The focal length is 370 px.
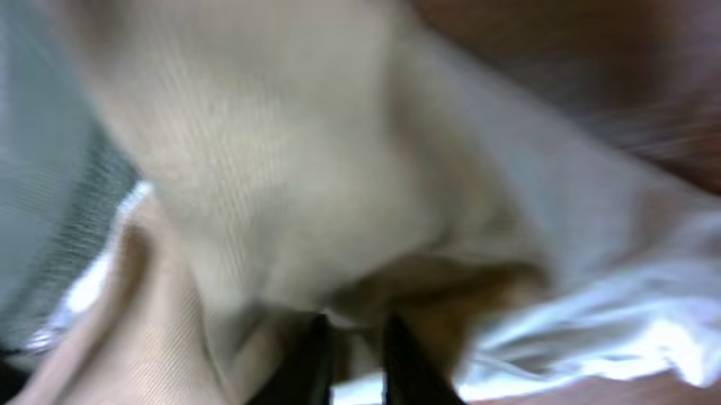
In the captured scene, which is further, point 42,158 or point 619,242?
point 619,242

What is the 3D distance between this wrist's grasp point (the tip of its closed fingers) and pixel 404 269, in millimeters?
22

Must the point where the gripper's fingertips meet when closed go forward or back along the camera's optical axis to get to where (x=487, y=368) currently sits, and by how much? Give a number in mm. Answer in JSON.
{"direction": "forward", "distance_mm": 39}

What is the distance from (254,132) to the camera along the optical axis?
3.08 inches

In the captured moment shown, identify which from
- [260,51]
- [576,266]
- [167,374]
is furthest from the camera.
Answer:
[576,266]

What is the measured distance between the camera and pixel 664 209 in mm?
123

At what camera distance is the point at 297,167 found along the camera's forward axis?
0.083 m

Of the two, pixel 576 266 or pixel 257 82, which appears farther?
pixel 576 266

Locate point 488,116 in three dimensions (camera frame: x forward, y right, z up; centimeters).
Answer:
(9.2, 3.2, 2.2)

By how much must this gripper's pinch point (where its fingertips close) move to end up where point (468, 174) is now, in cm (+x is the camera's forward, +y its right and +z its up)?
(0.2, 2.9, 4.1)

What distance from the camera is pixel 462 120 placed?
9.0 cm

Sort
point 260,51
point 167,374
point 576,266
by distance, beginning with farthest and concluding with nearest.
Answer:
point 576,266 > point 167,374 > point 260,51

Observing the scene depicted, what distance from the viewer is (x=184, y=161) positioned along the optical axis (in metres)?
0.077

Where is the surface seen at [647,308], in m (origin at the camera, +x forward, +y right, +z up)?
(0.144, 0.114, -0.042)

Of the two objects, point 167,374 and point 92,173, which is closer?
point 92,173

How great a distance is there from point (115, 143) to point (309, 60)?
4.3 centimetres

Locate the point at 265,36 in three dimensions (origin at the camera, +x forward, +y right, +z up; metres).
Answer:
(0.071, -0.019, 0.033)

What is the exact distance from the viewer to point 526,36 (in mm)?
89

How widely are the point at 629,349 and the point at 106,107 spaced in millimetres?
198

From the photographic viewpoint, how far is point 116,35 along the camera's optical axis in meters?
0.066

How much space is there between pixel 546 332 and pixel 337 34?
12.9 cm

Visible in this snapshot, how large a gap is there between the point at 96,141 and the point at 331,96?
0.160 feet

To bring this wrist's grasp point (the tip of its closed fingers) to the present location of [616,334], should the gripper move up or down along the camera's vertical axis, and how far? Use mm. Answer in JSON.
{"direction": "down", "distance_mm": 20}

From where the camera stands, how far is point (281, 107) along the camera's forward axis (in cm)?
7.8

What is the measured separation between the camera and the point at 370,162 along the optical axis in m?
0.087

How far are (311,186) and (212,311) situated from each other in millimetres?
39
